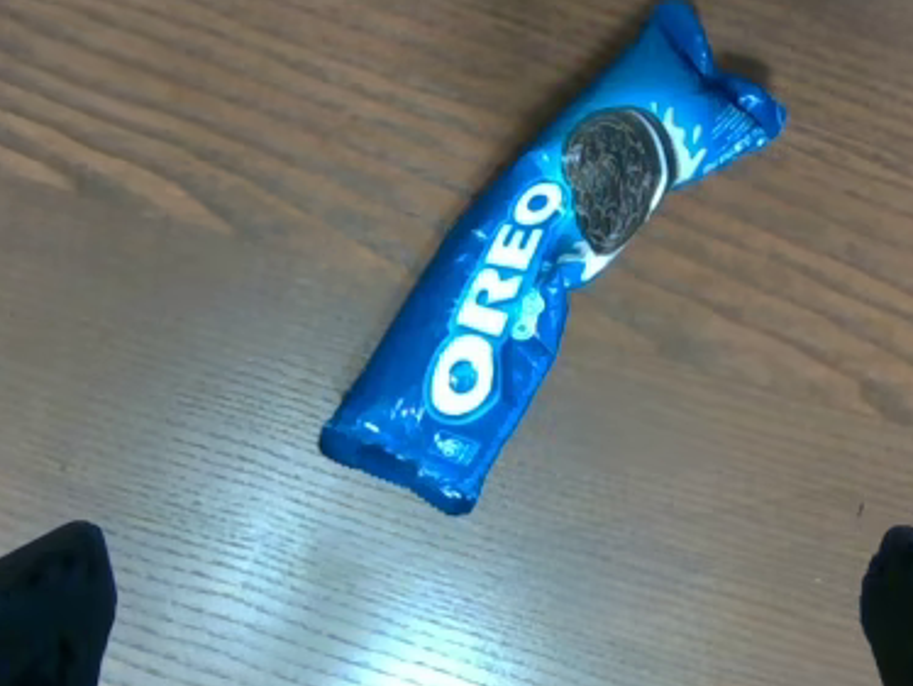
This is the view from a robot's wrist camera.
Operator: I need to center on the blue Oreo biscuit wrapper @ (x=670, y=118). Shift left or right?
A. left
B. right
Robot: B
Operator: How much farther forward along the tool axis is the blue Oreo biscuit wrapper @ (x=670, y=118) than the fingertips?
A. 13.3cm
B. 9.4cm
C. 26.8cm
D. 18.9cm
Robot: D
